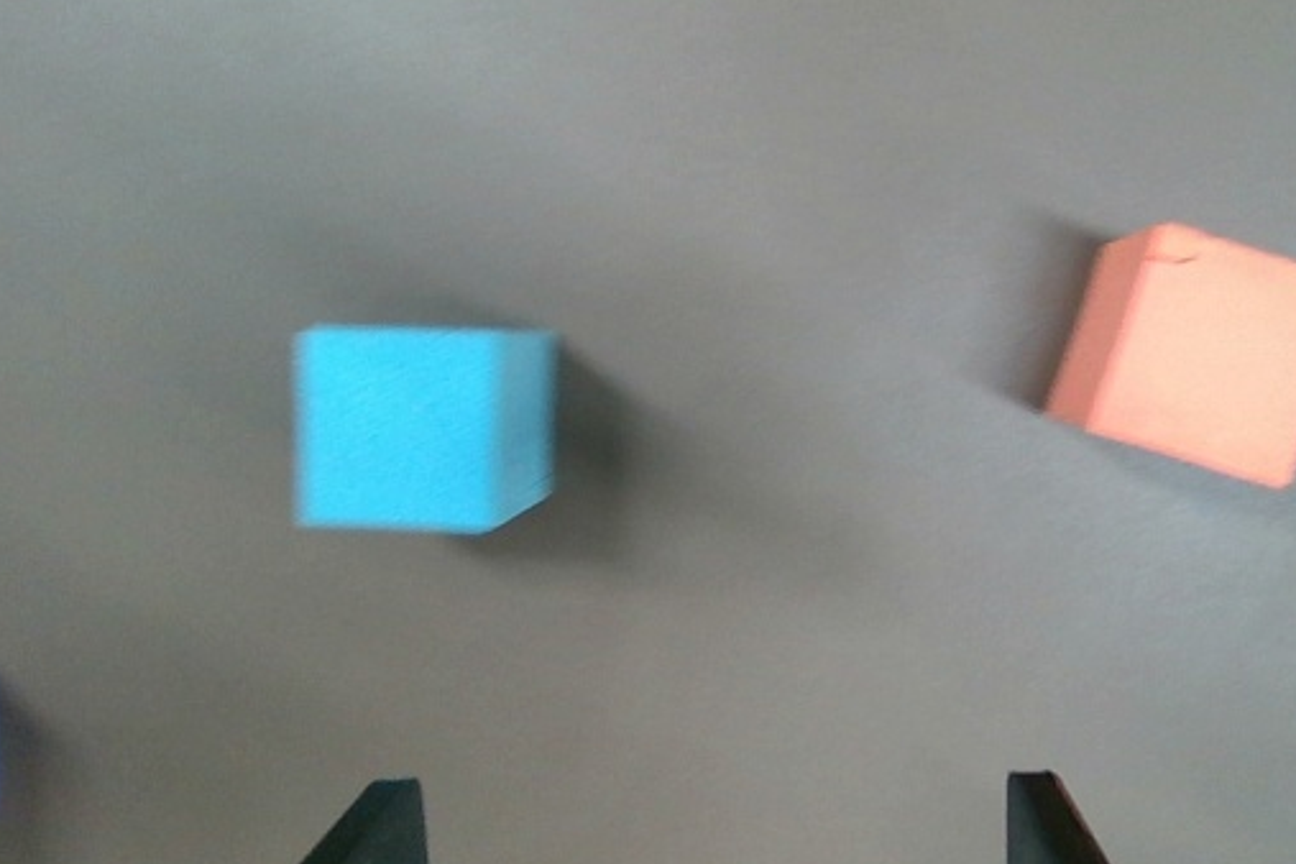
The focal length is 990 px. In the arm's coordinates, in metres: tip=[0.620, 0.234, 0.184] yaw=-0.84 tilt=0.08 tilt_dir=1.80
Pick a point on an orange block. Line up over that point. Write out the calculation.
Orange block: at (1205, 346)
Where the gripper would land: (785, 554)
Offset right in the picture ≈ 0.123 m
Offset up in the picture ≈ 0.073 m
Picture right, in the arm's axes = (cos(yaw), sin(yaw)) = (cos(-0.84), sin(-0.84)) = (0.667, -0.745)
Picture up, in the arm's axes = (-sin(yaw), cos(yaw)) = (0.745, 0.667)
Move = offset right · picture right + offset up · picture up = 0.123 · (0.667, -0.745) + 0.073 · (0.745, 0.667) = (0.136, -0.043) m
New position = tip + move = (0.620, 0.234) + (0.136, -0.043) = (0.756, 0.191) m
Distance to move = √(0.136² + (-0.043)²) = 0.143 m
Lined up before the move (within 0.02 m)? 0.143 ≥ 0.02, so no
